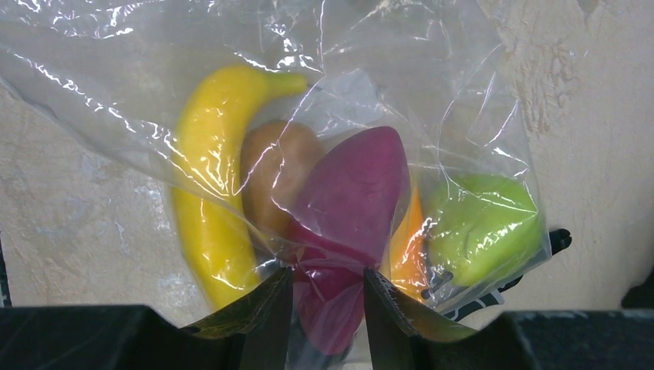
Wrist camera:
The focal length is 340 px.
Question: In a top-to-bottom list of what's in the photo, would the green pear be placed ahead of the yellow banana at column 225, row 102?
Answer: no

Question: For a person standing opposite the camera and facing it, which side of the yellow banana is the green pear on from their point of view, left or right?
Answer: left

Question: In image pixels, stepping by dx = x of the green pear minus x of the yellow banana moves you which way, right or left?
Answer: right

